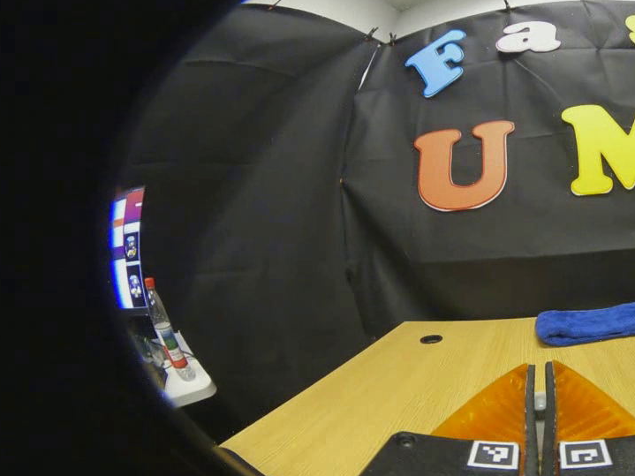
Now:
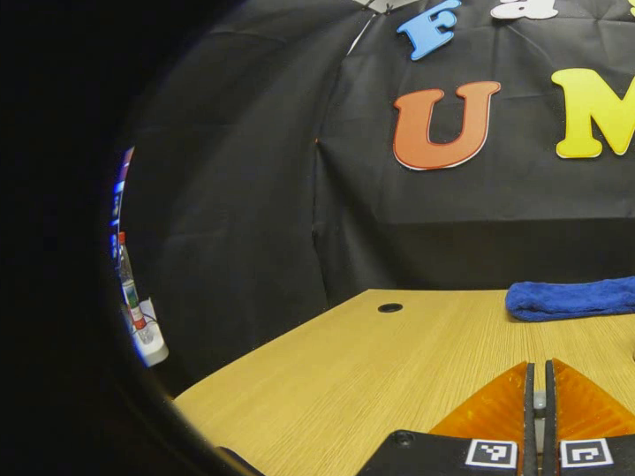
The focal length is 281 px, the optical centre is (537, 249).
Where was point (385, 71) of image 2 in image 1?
[400, 109]
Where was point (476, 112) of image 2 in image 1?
[494, 153]
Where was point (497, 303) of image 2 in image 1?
[527, 331]
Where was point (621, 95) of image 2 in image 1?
[627, 130]
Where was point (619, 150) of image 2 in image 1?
[628, 185]
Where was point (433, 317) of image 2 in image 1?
[470, 346]
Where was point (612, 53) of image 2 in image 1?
[615, 85]
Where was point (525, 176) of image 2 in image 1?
[544, 214]
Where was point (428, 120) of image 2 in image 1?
[449, 162]
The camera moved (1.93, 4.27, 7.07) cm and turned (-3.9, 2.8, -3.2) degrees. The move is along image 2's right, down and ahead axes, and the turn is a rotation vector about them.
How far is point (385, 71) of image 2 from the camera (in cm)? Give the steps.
Match in image 1: (400, 109)
Lens distortion: too large to triangulate
Depth ≈ 62.4 cm
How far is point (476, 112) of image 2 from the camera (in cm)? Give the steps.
Match in image 1: (494, 153)
Lens distortion: too large to triangulate
Depth ≈ 63.1 cm
